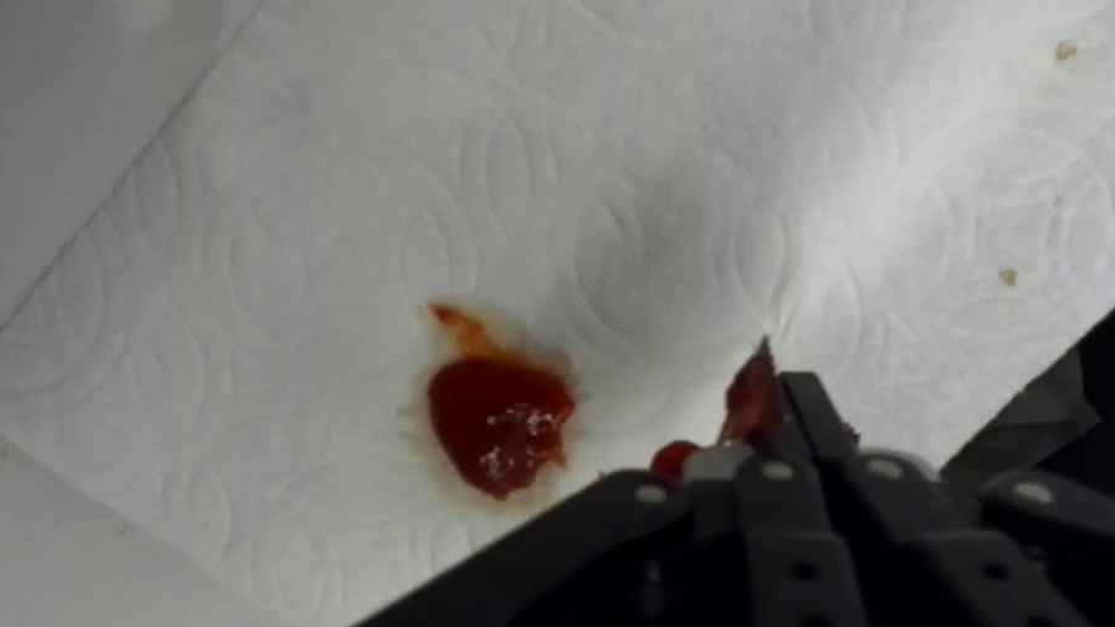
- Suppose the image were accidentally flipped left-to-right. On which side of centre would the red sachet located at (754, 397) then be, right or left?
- Left
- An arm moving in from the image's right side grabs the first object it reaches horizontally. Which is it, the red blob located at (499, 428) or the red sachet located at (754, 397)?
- The red sachet
